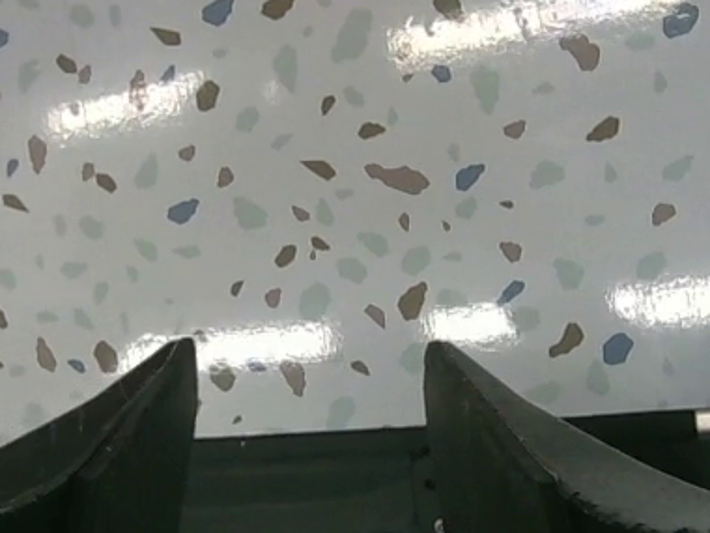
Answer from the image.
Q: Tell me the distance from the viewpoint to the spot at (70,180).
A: Roughly 39.7 cm.
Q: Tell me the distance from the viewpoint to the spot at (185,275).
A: Roughly 38.9 cm.
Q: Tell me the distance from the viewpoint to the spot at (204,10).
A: Roughly 36.6 cm.
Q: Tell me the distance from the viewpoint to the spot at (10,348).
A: Roughly 42.2 cm.
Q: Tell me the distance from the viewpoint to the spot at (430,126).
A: Roughly 34.8 cm.
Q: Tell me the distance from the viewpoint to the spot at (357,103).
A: Roughly 35.5 cm.
